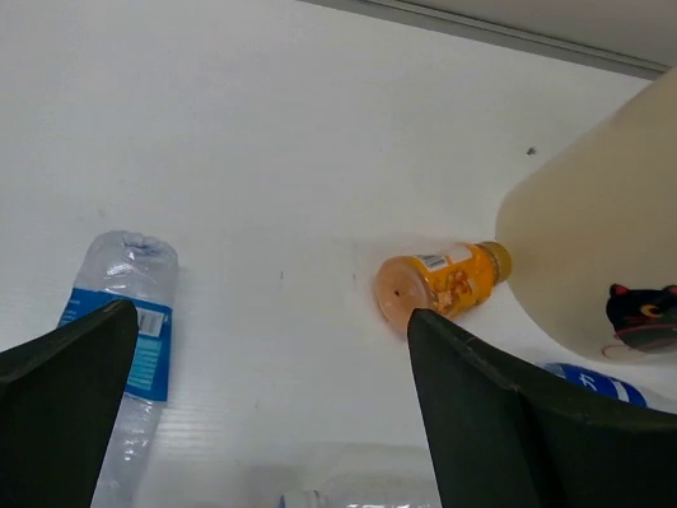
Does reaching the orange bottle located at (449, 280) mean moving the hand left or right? The side of the gripper that the orange bottle located at (449, 280) is on is the right.
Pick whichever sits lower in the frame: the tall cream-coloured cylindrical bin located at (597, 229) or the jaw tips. In the frame, the jaw tips appear lower than the tall cream-coloured cylindrical bin located at (597, 229).
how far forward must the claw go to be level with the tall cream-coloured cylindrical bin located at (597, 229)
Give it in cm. In the gripper's forward direction, the gap from the tips to the tall cream-coloured cylindrical bin located at (597, 229) measures 17.4 cm.
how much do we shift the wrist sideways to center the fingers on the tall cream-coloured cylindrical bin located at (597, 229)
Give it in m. For the fingers to line up with the tall cream-coloured cylindrical bin located at (597, 229), the hand should shift 0.236 m to the right.
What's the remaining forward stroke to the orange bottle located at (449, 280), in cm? Counting only the direction the gripper points, the orange bottle located at (449, 280) is ahead of the jaw tips by 14.5 cm.
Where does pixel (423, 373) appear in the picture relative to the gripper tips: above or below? In the picture, pixel (423, 373) is below the gripper tips.
